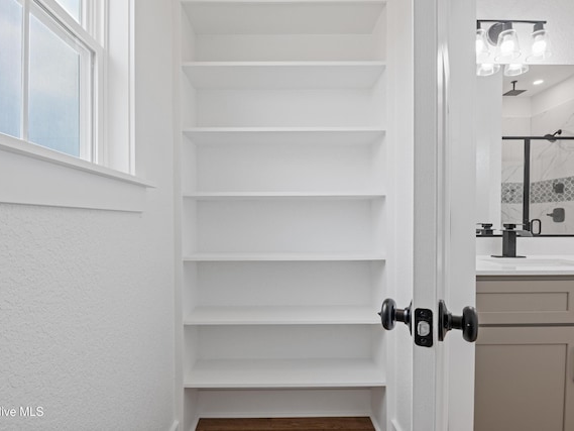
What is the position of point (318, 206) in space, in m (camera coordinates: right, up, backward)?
(0.18, 0.05, -2.38)

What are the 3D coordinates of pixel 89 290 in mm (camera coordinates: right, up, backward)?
(-517, -195, -1031)

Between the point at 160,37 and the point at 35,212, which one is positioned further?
the point at 160,37

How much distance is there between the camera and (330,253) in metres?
2.25

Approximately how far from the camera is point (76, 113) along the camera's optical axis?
49.3 inches

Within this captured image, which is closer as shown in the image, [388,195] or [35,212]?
[35,212]

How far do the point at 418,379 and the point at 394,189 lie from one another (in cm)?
128

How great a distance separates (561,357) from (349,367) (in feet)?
3.21

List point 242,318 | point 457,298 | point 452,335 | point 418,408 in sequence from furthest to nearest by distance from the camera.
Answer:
point 242,318
point 452,335
point 457,298
point 418,408

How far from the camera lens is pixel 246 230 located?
7.75 ft

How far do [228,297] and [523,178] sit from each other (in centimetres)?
179

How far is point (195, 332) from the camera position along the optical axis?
2.22 m

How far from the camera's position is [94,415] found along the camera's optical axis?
1067 mm

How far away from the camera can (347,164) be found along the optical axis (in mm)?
2375

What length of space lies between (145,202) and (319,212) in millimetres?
1152

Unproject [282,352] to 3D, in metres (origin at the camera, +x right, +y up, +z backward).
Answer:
(-0.02, -0.81, -2.37)

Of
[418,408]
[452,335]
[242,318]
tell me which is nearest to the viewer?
[418,408]

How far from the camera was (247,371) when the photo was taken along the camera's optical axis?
2.13m

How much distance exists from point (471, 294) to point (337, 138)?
43.3 inches

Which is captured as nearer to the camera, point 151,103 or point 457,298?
point 457,298

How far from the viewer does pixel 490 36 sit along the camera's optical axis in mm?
2249

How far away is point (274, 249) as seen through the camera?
2.37 metres

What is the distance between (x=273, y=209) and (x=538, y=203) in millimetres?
1475
